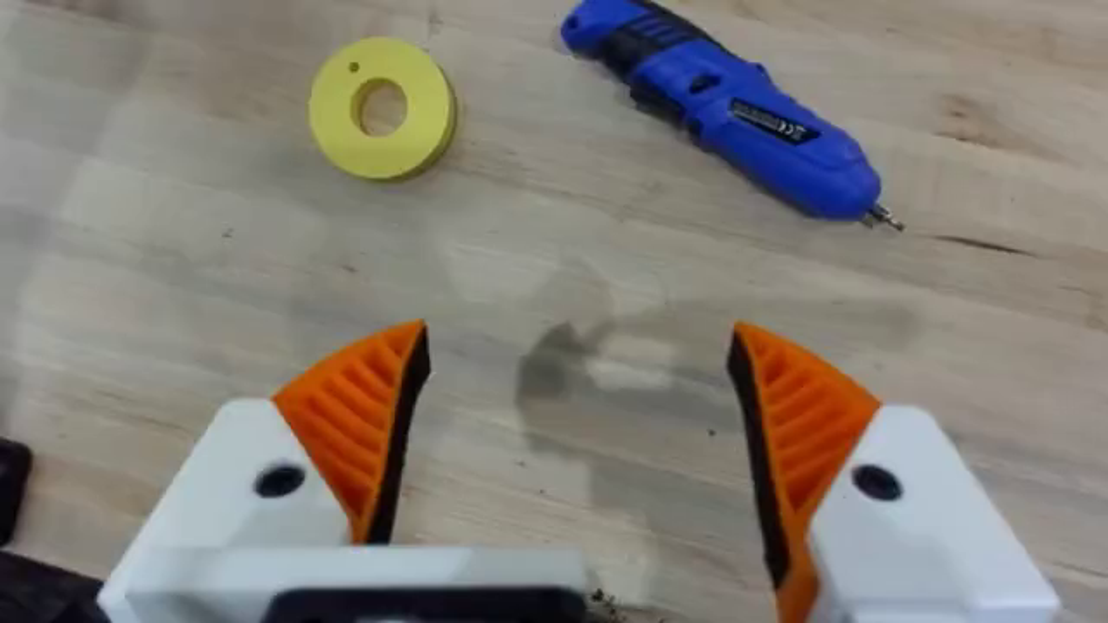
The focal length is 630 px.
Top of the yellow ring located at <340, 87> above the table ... 16mm
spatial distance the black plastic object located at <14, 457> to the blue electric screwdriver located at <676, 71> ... 487mm
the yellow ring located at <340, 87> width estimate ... 92mm
